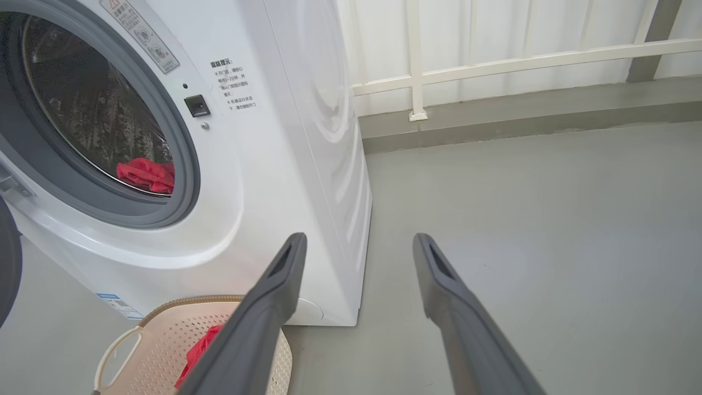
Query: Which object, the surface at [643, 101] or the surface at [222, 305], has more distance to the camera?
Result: The surface at [643, 101]
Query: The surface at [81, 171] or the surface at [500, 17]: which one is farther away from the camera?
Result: The surface at [500, 17]
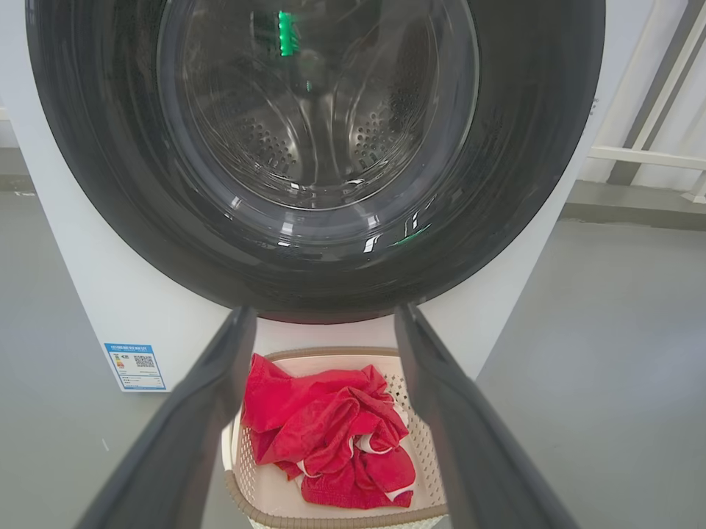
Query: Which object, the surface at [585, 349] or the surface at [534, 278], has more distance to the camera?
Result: The surface at [534, 278]
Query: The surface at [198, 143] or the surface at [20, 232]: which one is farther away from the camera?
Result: The surface at [20, 232]
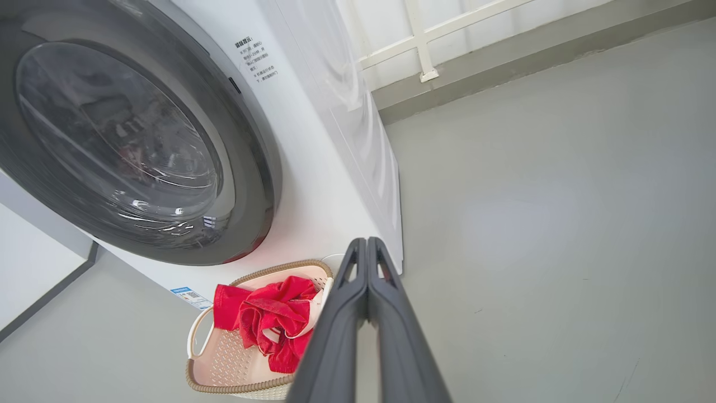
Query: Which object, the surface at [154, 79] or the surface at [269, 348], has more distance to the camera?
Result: The surface at [269, 348]
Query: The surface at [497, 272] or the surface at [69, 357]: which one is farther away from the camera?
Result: The surface at [69, 357]
